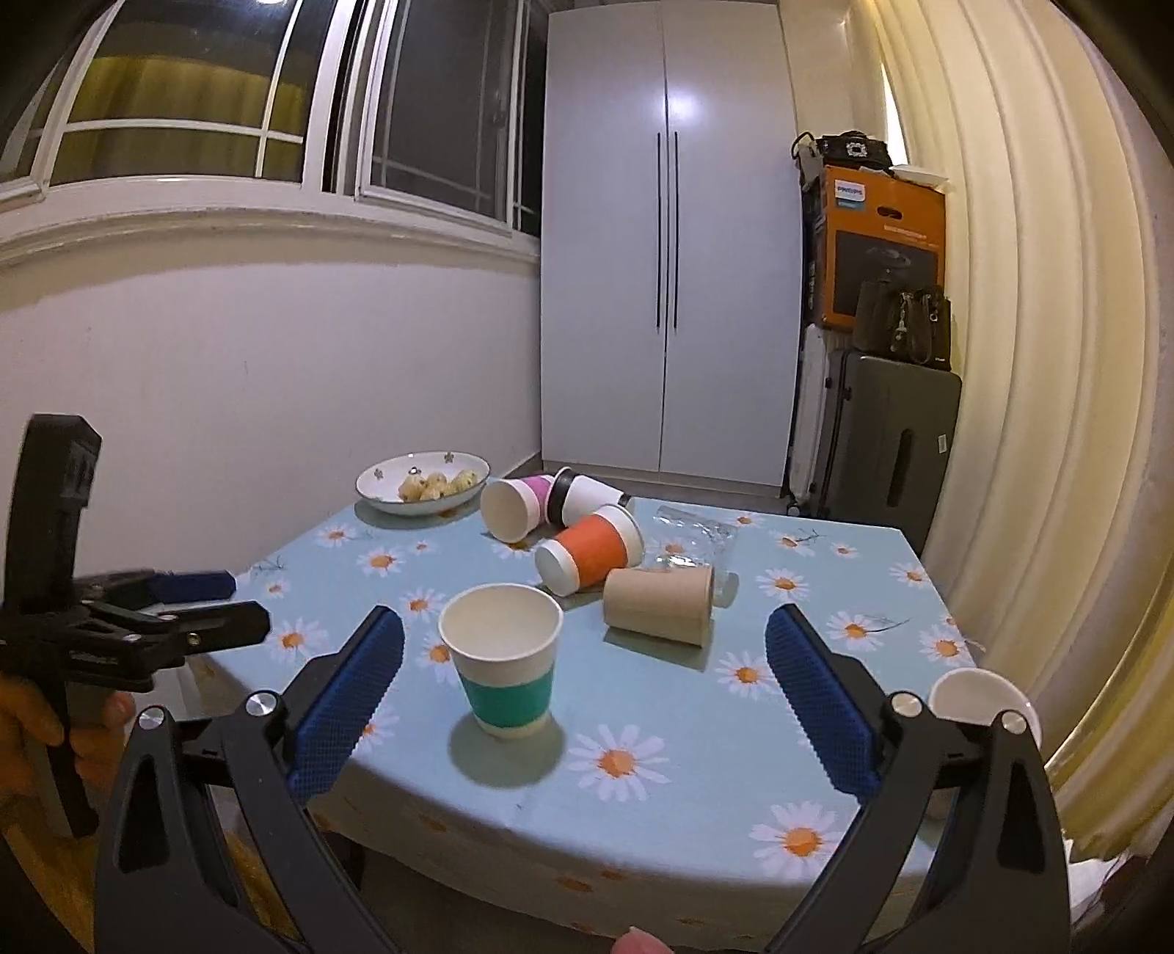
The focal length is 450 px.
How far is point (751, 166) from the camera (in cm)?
124.8
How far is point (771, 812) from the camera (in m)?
0.20
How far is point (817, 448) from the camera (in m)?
1.33
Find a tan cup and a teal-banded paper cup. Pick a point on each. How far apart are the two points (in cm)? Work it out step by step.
Tan cup: pixel (670, 604), depth ≈ 34.1 cm
Teal-banded paper cup: pixel (499, 630), depth ≈ 28.9 cm
Difference in the image plane ≈ 12.5 cm
Depth difference = 34.1 − 28.9 = 5.2 cm
Distance = √(difference in the image plane² + depth difference²) = √(12.5² + 5.2²) = 13.5 cm
